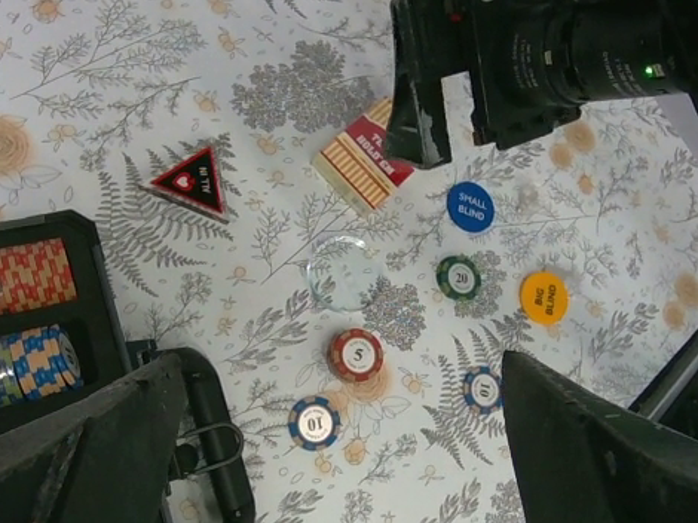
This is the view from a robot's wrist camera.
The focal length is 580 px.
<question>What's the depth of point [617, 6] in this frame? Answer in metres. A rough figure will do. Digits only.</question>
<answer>0.27</answer>
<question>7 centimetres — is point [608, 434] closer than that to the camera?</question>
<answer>No.</answer>
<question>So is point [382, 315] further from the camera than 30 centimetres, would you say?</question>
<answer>Yes.</answer>
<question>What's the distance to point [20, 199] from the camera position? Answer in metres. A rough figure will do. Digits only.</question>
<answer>0.40</answer>
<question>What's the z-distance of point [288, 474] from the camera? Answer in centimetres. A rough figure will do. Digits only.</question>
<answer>41</answer>
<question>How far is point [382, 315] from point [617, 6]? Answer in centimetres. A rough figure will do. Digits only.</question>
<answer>28</answer>
